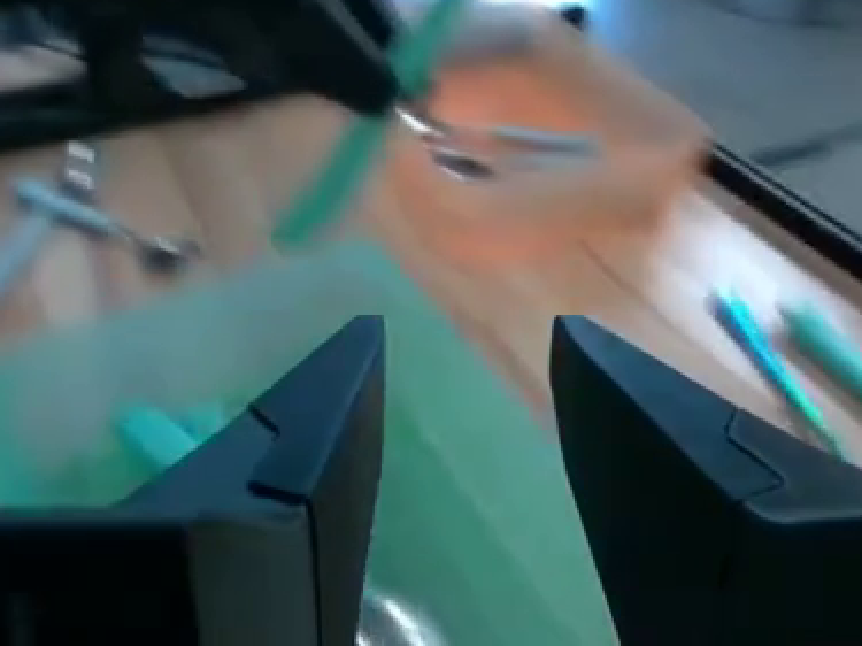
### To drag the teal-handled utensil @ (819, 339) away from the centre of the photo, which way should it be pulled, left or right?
right

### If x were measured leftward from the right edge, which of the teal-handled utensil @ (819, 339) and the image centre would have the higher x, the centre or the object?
the centre

